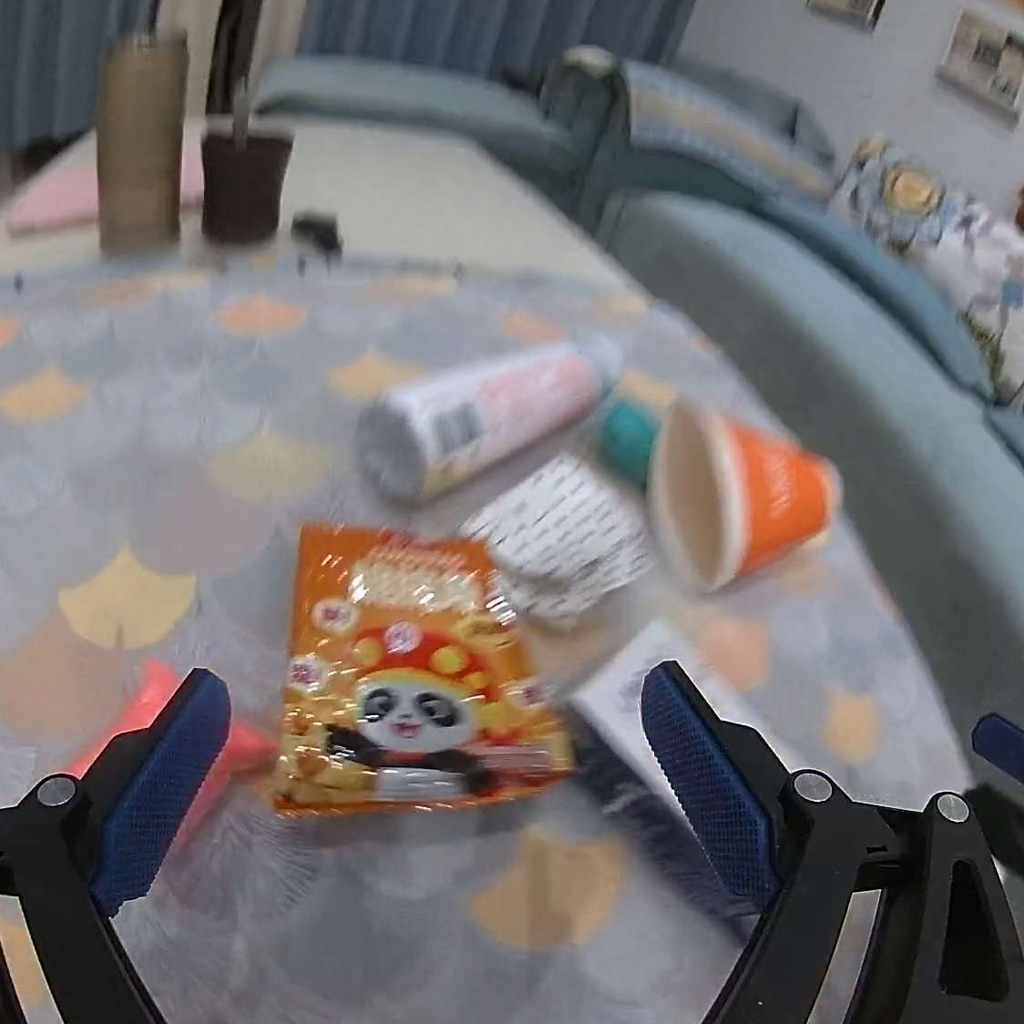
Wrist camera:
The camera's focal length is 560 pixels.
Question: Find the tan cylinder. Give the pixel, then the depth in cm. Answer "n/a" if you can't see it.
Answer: (143, 142), 29.4 cm

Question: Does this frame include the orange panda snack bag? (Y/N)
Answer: Y.

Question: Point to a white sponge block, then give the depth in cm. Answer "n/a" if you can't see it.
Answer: n/a

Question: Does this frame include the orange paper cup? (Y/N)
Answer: Y.

